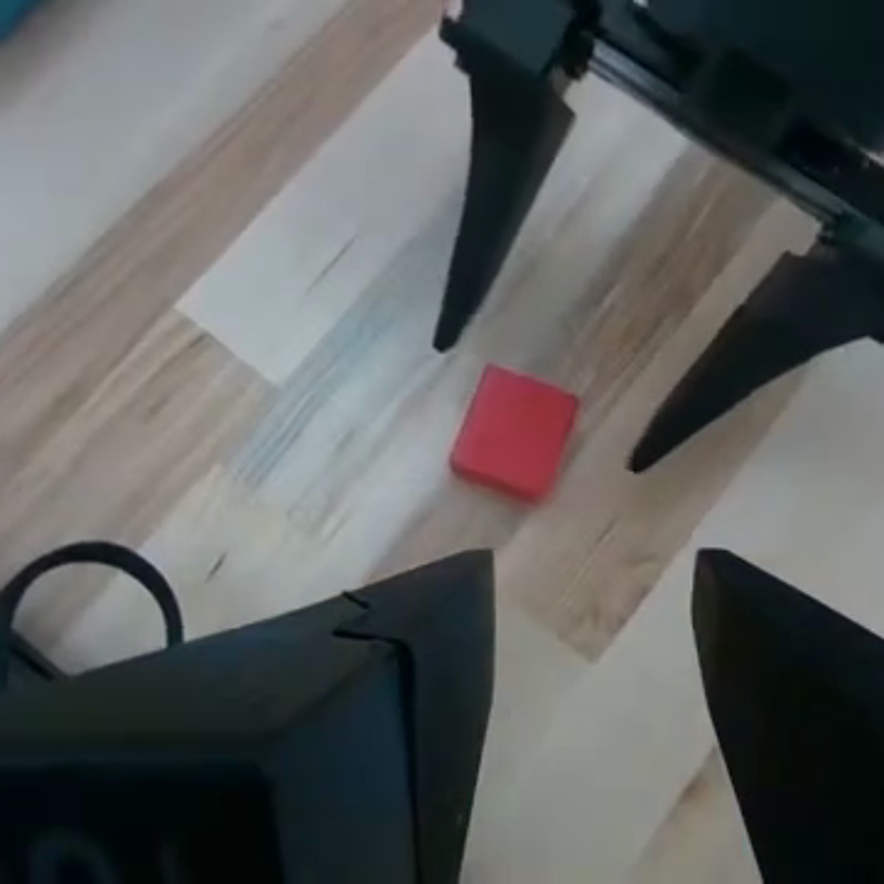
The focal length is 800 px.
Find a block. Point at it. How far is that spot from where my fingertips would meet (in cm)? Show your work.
Where the fingertips would meet: pixel (597, 589), depth ≈ 11.0 cm
Block: pixel (516, 430), depth ≈ 22.4 cm
Ahead = object depth - fingertip depth = 22.4 - 11.0 = 11.4 cm
Right of the fingertips ≈ -1.2 cm
Down from the fingertips ≈ -2.4 cm
Straight-line distance = √(ahead² + right² + down²) = √(11.4² + (-1.2)² + (-2.4)²) = 11.7 cm
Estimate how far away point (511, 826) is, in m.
0.236
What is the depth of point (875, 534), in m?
0.258
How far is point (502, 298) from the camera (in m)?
0.259
